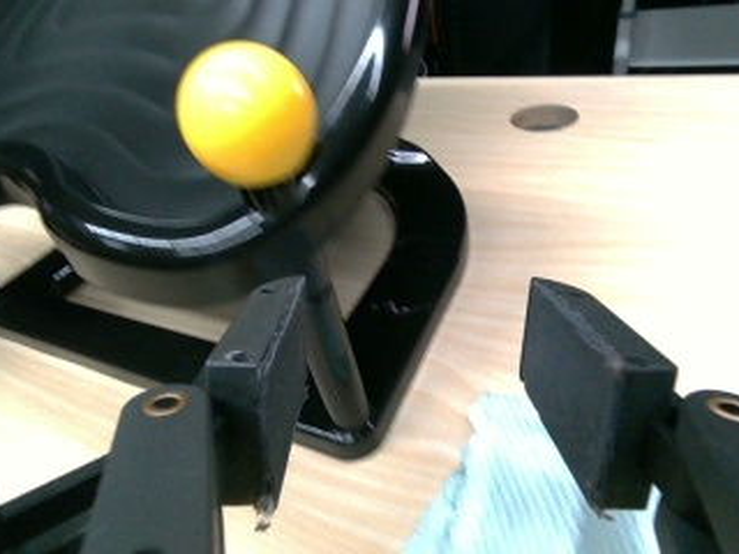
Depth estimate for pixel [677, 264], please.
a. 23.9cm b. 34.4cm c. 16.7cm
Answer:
a
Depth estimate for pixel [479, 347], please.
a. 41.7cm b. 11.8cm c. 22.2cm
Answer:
c
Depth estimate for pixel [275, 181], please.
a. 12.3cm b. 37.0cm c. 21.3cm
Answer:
a
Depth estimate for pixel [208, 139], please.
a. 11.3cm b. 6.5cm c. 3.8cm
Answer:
a
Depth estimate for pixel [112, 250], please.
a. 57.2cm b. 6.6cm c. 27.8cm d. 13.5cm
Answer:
d
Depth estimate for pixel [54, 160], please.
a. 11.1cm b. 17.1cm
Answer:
b
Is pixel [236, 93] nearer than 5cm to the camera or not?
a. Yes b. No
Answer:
b
